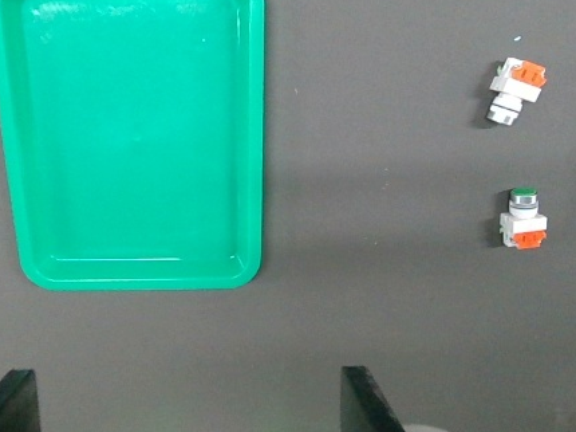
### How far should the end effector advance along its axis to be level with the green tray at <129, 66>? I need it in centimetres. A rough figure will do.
39 centimeters.

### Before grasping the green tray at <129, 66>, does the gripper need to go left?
Yep.

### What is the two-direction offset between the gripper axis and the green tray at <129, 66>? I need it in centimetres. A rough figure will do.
Left 9 centimeters, up 17 centimeters.

